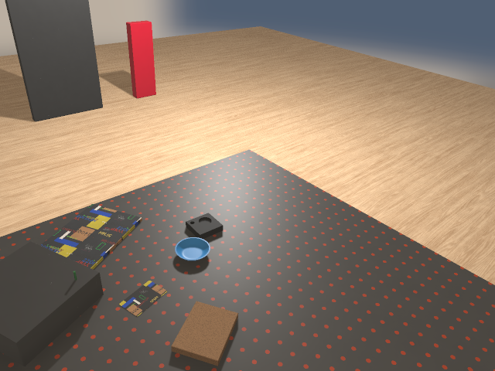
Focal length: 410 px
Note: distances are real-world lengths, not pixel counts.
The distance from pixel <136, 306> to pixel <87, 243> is 23.5 centimetres.
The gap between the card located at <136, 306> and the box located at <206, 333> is 7.5 centimetres.
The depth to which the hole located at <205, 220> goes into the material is 0.6 centimetres.
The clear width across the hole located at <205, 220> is 3.4 centimetres.
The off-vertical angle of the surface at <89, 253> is 90°.
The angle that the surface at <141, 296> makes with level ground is 0°.
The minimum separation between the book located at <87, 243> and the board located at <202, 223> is 11.9 centimetres.
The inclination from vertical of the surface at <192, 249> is 88°.
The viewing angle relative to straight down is 58°.
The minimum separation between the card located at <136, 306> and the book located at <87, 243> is 11.6 centimetres.
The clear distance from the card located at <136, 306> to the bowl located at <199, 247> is 8.4 centimetres.
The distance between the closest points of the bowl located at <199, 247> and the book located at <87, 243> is 13.9 centimetres.
